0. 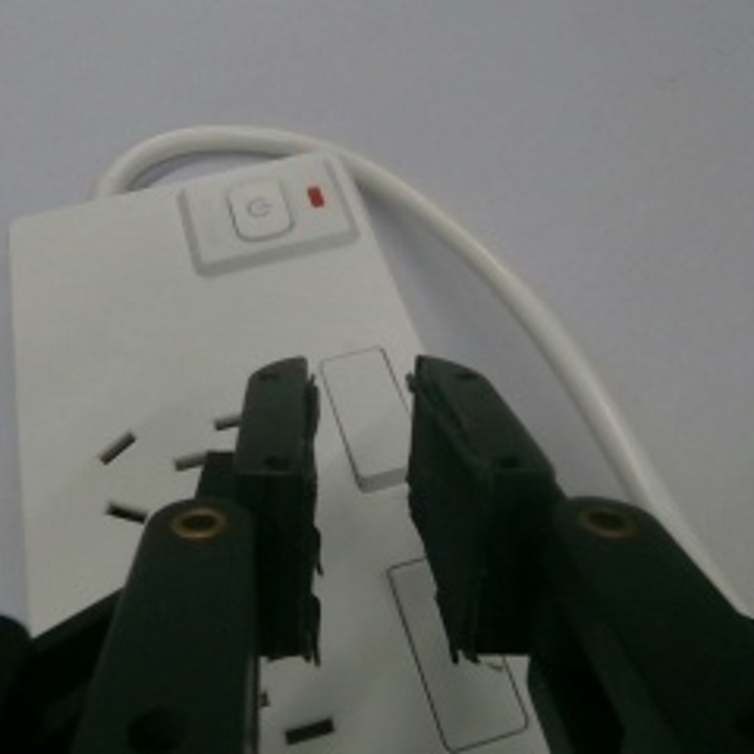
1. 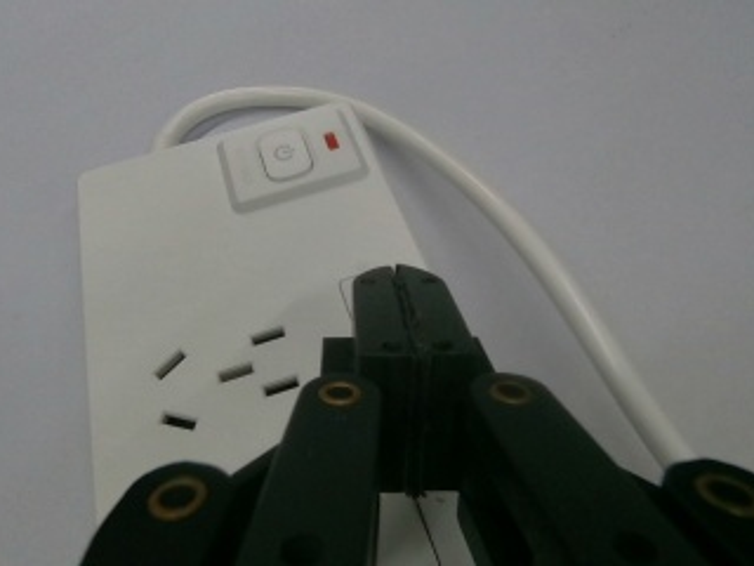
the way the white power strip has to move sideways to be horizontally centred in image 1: right.
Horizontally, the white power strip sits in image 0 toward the left.
